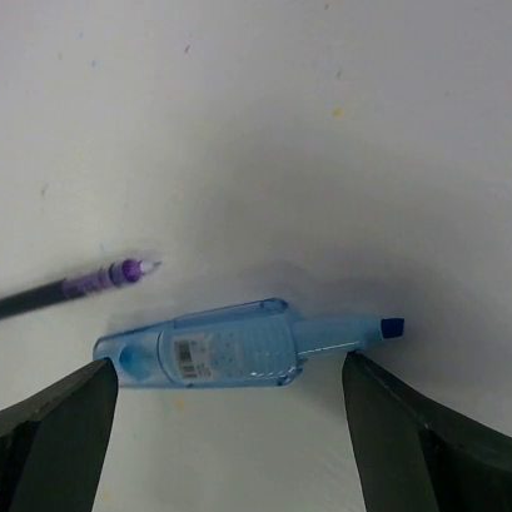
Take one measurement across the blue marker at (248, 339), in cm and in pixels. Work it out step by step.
True size ≈ 2.7 cm
Edges: (242, 304), (258, 386)
Apparent size = √((258 − 242)² + (386 − 304)²) = 84 px
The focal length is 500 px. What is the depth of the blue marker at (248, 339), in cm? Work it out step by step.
Distance from the camera = focal length × true size / apparent size = 500 × 2.7 / 84 = 16.1 cm
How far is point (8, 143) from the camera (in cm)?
19.5
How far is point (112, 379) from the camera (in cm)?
14.3
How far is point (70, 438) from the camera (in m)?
0.109
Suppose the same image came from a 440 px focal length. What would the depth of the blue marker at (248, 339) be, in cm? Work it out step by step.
Distance from the camera = focal length × true size / apparent size = 440 × 2.7 / 84 = 14.1 cm
